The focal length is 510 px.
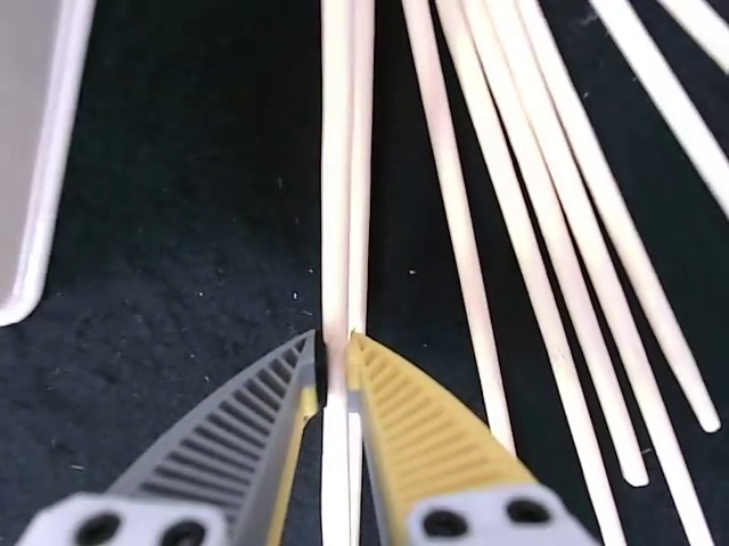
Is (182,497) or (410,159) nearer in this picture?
(182,497)

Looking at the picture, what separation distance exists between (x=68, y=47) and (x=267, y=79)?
5.5cm

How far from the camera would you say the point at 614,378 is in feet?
0.467

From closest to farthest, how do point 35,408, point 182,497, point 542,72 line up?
point 182,497, point 542,72, point 35,408

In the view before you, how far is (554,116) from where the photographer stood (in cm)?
12.9

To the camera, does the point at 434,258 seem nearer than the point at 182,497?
No

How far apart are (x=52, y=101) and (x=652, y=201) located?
0.163m

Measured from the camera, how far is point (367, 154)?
0.136m

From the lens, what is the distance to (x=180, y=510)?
0.073 meters

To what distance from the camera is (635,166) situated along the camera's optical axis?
0.427ft

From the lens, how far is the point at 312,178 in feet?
0.462

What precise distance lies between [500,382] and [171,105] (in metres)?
0.120

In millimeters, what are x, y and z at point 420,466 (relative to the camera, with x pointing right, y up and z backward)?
(10, -32, -87)

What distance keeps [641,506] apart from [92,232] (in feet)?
0.588

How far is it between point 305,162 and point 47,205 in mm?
77

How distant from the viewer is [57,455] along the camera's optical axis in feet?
0.559

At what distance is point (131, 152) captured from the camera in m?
0.145

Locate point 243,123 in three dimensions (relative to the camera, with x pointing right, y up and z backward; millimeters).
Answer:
(-33, 41, -140)

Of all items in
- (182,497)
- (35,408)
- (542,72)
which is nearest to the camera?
(182,497)

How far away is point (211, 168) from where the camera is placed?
5.65 inches

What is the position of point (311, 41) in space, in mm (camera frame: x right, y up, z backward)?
(-13, 60, -133)

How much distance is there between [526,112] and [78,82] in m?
0.121

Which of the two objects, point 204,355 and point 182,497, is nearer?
point 182,497
